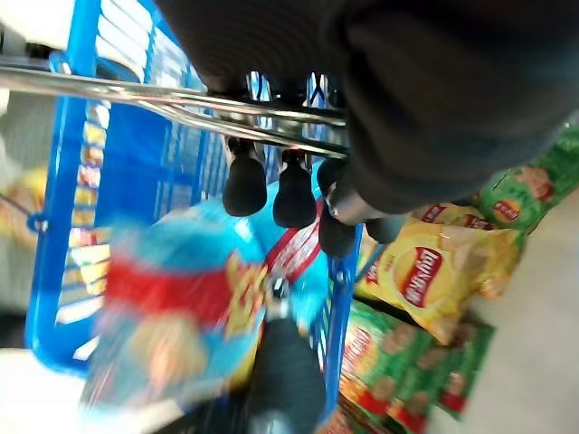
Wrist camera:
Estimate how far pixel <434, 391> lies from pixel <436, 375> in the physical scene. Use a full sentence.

A straight line from pixel <436, 375> to pixel <434, 391> would be 27 mm long.

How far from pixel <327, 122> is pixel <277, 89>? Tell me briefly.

Straight-line distance, pixel <277, 89> to pixel <327, 122>: 22 mm.

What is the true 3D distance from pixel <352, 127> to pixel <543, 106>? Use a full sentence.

The Euclidean distance from pixel <352, 127> to pixel <543, 106> measures 34 mm.

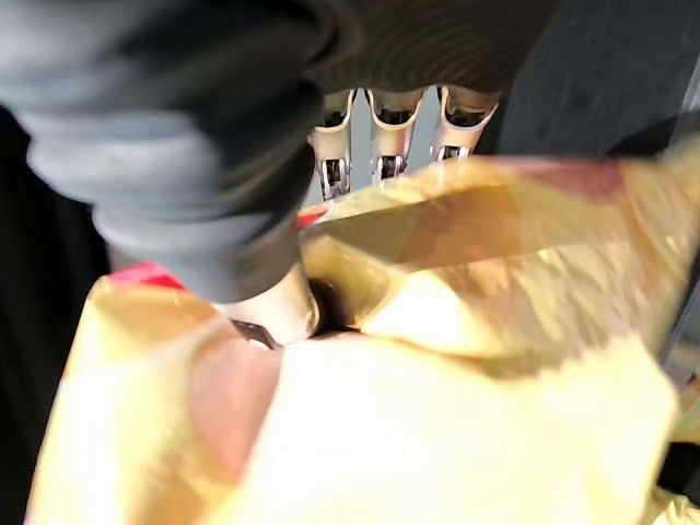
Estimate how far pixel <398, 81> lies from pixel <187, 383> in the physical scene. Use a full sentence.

A straight line from pixel <187, 383> to pixel <398, 81> would be 123 mm long.

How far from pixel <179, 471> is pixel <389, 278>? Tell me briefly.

Straight-line distance, pixel <389, 278> to pixel <179, 471>: 102 mm.

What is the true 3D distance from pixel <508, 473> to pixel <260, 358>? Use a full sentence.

The Euclidean distance from pixel <508, 473> to pixel <260, 358> measures 95 mm.

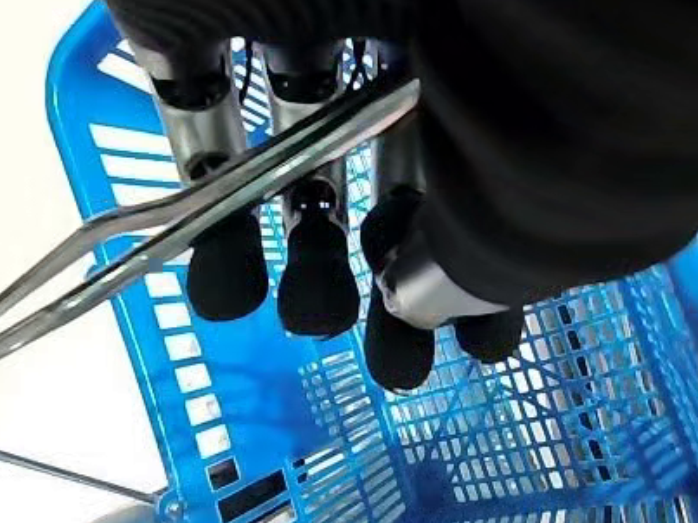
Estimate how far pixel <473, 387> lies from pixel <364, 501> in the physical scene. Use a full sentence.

A straight line from pixel <364, 501> to pixel <473, 387> would be 122 mm long.

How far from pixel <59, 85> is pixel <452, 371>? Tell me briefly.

Straight-line distance, pixel <452, 371> to pixel <59, 85>: 321 mm.

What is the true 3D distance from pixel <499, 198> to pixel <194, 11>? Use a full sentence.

The Euclidean distance from pixel <499, 198> to pixel <194, 11> measures 48 mm.

